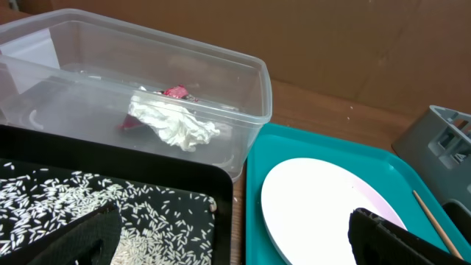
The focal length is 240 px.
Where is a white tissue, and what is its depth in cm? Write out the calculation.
Location: (184, 132)
Edges: (131, 101), (207, 142)
Apparent size = √((207 - 131)² + (142 - 101)²) = 86 px
Actual size ≈ 9.2 cm
Depth = focal length · actual size / apparent size = 240 · 9.2 / 86 = 25.7 cm
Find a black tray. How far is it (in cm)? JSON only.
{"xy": [32, 146], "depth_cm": 24.7}
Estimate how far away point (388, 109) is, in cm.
63.4
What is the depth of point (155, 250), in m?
0.22
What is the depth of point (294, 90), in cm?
59.0
